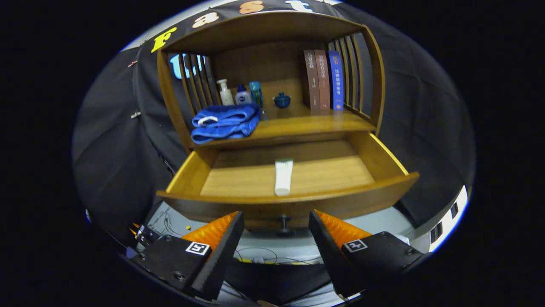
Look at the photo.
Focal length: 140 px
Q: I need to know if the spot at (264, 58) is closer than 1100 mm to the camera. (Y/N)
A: Y.
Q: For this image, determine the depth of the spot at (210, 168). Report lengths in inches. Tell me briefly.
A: Looking through the camera, the spot at (210, 168) is about 16.9 in away.
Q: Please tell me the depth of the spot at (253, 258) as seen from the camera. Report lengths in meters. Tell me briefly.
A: The camera sees the spot at (253, 258) at a depth of 0.356 m.
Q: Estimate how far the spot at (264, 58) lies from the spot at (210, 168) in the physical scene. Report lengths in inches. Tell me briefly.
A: The 3D distance between the spot at (210, 168) and the spot at (264, 58) comes to 21.8 in.
